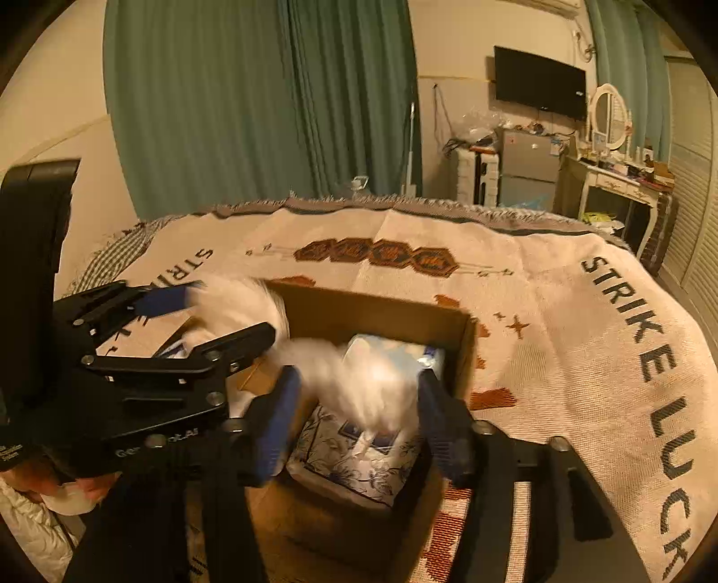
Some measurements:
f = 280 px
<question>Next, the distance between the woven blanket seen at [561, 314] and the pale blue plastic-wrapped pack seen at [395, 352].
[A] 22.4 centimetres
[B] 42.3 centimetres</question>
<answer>A</answer>
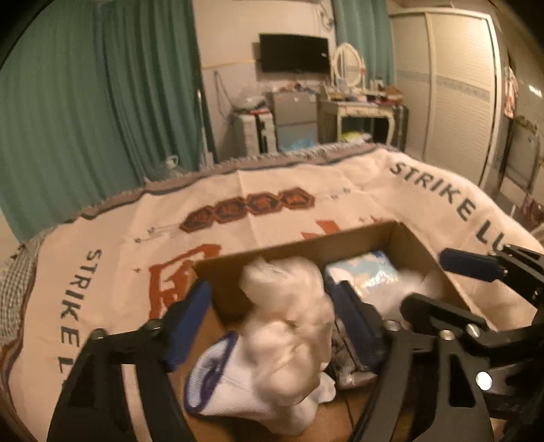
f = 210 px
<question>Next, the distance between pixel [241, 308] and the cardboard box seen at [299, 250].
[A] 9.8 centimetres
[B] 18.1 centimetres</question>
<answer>A</answer>
